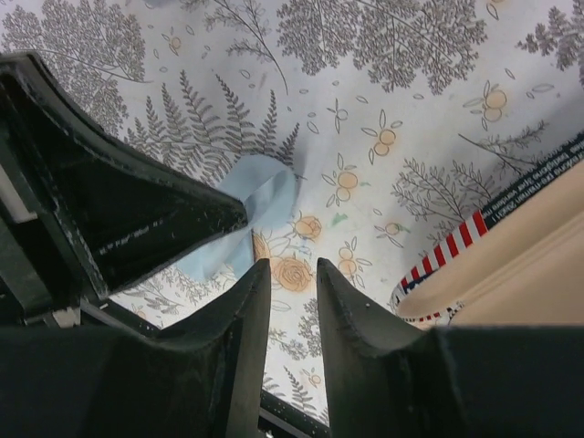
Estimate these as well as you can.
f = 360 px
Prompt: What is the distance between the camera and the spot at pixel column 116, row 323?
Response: 13.9 inches.

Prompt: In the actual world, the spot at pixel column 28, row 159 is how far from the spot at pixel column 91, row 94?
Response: 7.9 inches.

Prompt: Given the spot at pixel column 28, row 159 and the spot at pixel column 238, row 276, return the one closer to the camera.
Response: The spot at pixel column 28, row 159.

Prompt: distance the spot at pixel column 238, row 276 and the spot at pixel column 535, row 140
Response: 8.5 inches.

